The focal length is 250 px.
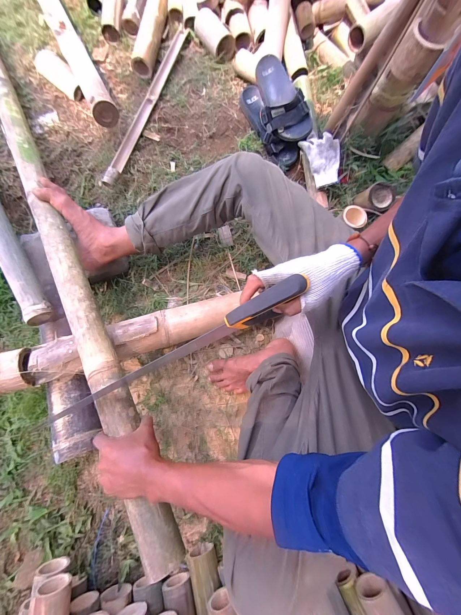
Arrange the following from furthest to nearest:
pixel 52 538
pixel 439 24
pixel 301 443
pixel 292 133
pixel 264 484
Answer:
1. pixel 292 133
2. pixel 52 538
3. pixel 439 24
4. pixel 301 443
5. pixel 264 484

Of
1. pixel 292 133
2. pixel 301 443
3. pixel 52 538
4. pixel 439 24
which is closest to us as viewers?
pixel 301 443

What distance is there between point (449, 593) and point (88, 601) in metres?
0.683

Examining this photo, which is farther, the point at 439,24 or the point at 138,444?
the point at 439,24

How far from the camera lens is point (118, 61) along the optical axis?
0.899 m

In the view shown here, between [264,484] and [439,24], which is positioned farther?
[439,24]

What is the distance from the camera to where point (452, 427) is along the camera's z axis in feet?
0.656

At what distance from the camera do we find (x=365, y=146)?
77.5 cm

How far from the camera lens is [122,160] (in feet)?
2.519

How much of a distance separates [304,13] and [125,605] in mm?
1653

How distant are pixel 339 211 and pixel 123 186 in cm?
68.6

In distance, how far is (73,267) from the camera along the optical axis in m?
0.562

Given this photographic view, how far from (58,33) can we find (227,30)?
1.737 feet

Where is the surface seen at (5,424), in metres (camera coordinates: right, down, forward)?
(-0.570, 0.296, 0.634)

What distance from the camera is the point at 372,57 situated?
0.583m

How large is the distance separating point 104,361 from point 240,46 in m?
1.052

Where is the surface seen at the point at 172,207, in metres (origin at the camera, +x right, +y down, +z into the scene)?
(-0.138, -0.237, 0.590)

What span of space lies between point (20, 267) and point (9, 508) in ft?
1.936

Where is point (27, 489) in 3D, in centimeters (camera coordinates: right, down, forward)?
(-51.0, 45.7, 62.9)

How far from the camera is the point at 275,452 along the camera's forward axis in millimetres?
405

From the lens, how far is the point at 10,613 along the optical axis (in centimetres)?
53.5

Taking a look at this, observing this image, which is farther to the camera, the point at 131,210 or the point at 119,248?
the point at 131,210

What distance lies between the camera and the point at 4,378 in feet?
1.710
